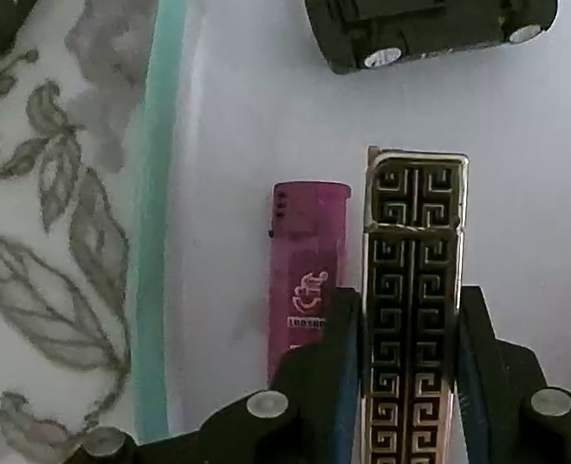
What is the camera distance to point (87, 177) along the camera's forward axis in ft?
0.492

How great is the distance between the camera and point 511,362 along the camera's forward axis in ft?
0.282

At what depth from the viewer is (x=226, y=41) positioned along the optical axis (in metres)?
0.152

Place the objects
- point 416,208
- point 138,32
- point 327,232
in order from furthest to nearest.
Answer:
point 138,32, point 327,232, point 416,208

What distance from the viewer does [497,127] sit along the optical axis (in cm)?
14.8

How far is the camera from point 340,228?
0.133 metres

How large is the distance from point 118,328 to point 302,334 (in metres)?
0.054

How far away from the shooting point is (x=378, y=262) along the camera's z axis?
0.104 metres

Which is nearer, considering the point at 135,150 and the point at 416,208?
the point at 416,208

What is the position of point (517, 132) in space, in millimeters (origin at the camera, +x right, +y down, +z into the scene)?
(70, -30, 148)

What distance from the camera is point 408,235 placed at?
10.3 cm

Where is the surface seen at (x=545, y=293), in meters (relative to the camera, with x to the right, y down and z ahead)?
(0.075, 0.020, 0.142)

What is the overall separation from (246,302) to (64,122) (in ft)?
0.254

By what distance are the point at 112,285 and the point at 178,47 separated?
0.221ft

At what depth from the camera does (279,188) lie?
5.34 inches

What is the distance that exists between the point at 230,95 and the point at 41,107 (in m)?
0.062

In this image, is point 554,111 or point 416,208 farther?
point 554,111
